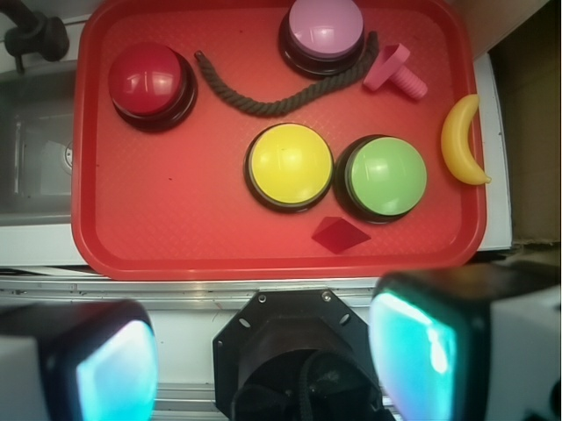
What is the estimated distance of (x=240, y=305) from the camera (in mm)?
287

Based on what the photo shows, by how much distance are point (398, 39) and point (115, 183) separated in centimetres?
33.4

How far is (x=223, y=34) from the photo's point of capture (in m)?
0.294

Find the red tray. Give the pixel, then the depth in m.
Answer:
(124,238), 0.292 m

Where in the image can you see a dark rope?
(280, 106)

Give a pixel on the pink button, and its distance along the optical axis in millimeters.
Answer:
[325,30], 260 millimeters

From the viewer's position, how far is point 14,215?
291 mm

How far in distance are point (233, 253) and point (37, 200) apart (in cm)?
21.7

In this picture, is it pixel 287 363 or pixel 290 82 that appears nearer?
pixel 287 363

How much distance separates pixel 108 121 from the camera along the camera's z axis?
294 mm

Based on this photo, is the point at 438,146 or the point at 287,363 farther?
the point at 438,146

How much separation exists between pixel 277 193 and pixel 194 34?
0.630ft

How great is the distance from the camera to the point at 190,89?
0.921 feet

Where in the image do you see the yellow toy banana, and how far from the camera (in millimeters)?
(463, 141), 265 millimeters

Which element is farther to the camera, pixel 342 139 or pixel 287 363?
pixel 342 139

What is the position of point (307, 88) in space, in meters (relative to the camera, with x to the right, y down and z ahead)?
(0.041, -0.126, 0.284)

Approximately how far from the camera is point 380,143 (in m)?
0.259

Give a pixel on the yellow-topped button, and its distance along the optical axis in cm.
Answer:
(290, 166), 26.2 cm

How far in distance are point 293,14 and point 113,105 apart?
0.663 feet

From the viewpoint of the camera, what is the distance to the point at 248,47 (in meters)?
0.294

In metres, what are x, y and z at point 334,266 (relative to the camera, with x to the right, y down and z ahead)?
(0.066, 0.050, 0.282)

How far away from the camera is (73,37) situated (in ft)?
0.987
